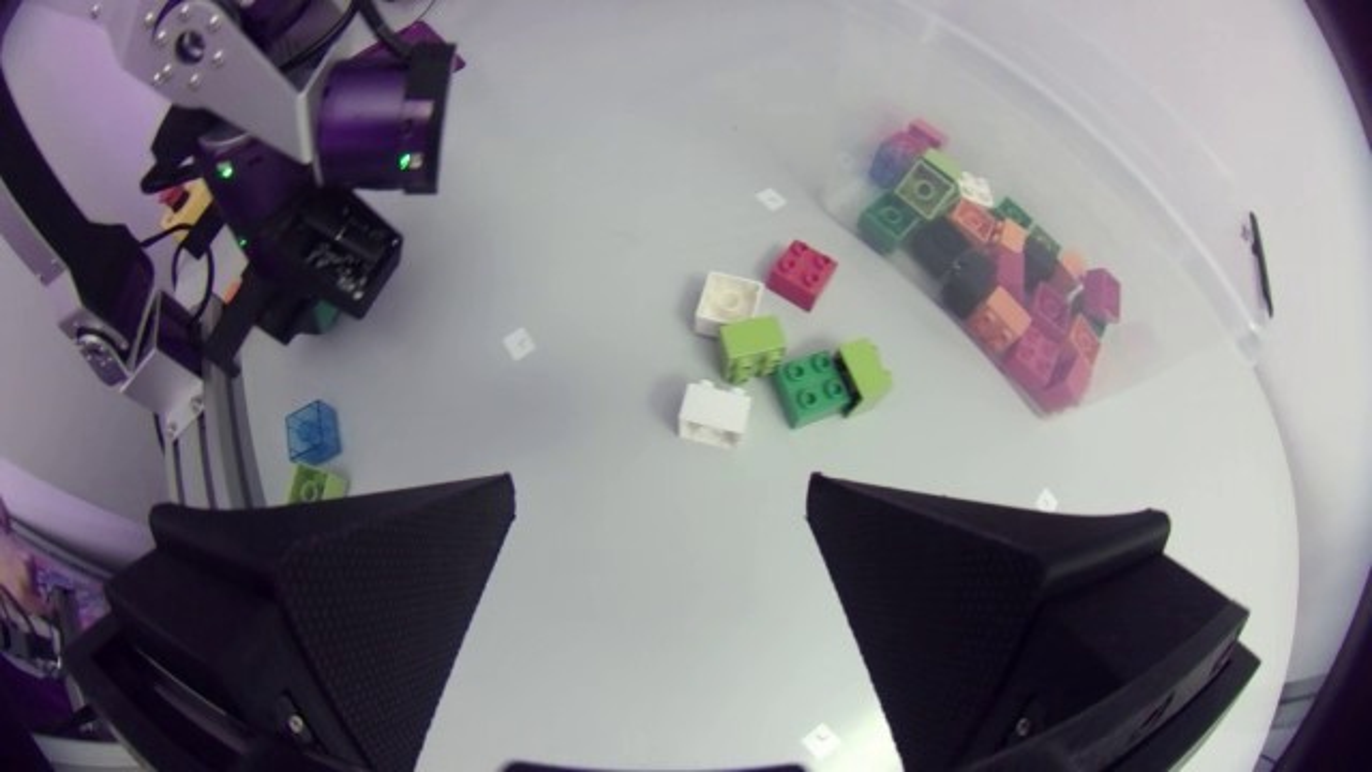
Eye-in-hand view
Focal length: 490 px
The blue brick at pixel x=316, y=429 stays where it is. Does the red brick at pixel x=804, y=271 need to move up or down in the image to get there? down
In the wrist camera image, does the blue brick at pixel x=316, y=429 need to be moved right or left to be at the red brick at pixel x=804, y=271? right
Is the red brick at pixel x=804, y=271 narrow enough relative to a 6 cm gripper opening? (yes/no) yes
